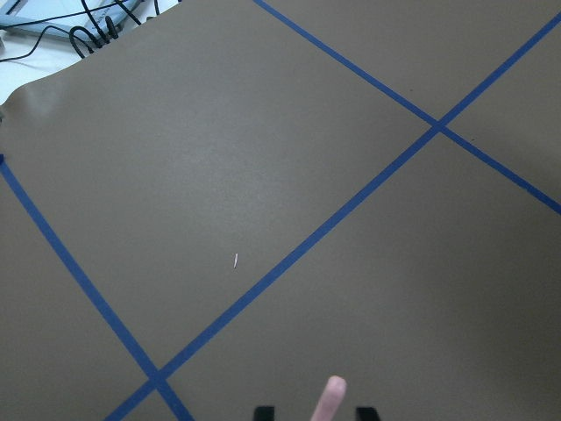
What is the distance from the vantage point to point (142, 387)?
350mm

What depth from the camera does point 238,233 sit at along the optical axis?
1.354ft

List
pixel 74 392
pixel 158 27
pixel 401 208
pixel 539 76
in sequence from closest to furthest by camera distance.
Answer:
pixel 74 392
pixel 401 208
pixel 539 76
pixel 158 27

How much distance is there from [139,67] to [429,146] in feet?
1.240

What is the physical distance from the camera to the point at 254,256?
0.400 metres

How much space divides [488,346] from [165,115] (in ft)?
1.378

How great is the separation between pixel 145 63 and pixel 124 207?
21.6 cm

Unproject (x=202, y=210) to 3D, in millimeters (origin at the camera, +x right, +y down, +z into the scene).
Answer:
(-84, 1, 428)

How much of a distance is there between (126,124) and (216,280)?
0.232 metres

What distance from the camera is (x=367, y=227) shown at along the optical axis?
0.409 meters

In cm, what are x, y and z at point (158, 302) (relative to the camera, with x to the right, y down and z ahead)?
(-11.7, 8.8, 38.4)

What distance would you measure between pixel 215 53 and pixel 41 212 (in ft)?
0.948

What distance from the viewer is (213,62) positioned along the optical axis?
0.529 m

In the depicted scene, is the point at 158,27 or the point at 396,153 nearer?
the point at 396,153

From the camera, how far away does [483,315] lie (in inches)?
14.30

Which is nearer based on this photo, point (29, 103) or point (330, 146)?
point (330, 146)

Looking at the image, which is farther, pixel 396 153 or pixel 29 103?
pixel 29 103

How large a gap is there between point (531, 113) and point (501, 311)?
24.4cm

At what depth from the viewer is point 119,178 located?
0.451 metres

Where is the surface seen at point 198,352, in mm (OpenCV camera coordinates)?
(-74, 127, 361)

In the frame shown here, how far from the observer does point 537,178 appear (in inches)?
16.76

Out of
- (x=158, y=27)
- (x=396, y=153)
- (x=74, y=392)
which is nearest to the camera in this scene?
(x=74, y=392)

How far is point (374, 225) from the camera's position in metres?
0.409
